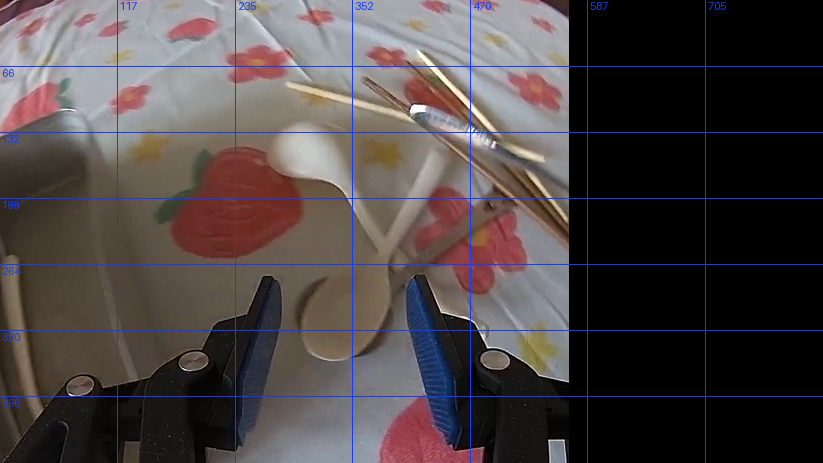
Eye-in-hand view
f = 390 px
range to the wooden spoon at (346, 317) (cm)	18
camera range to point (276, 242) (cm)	21
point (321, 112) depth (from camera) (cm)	26
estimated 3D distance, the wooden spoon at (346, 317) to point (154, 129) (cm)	18
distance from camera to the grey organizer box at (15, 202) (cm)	22
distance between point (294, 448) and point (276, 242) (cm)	11
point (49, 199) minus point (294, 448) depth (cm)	8
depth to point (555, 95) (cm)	27
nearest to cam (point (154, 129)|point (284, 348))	point (284, 348)
